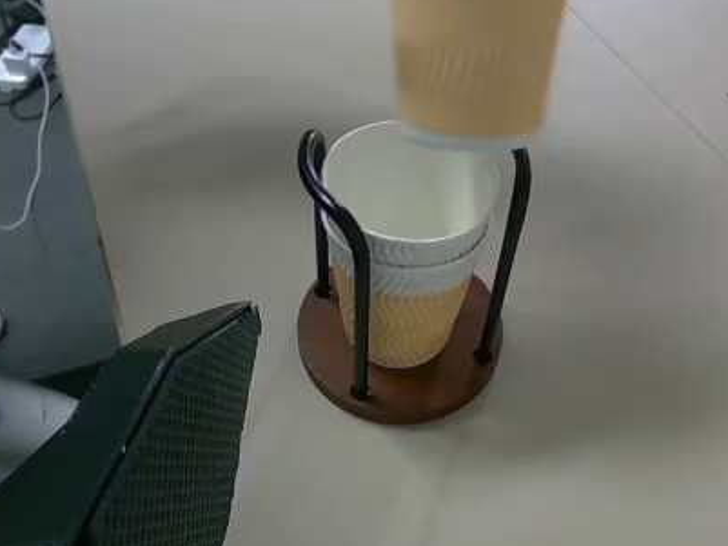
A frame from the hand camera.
Question: Is the spot at x=416, y=331 less than 20 centimeters away from where the picture was taken?
Answer: no

Question: Is the spot at x=198, y=487 less than 3 centimeters away from where the picture was taken?
Answer: no

Question: Is the spot at x=180, y=385 less than 11 centimeters away from where the picture was taken?
Answer: yes

Question: Is the spot at x=649, y=481 less than 20 centimeters away from where the picture was taken?
Answer: no

Question: Is the spot at x=340, y=149 less than 21 centimeters away from where the picture was taken?
Answer: no

Question: Is the spot at x=207, y=436 less than 5 centimeters away from where the picture was taken?
Answer: no

Question: Work out how far the spot at x=414, y=195 is from the camera's viewpoint. Use centimeters.
Answer: 30.1 centimeters

Question: Between the spot at x=180, y=385 and the spot at x=649, y=481, what's the distance in centimeters?
Answer: 29.2 centimeters

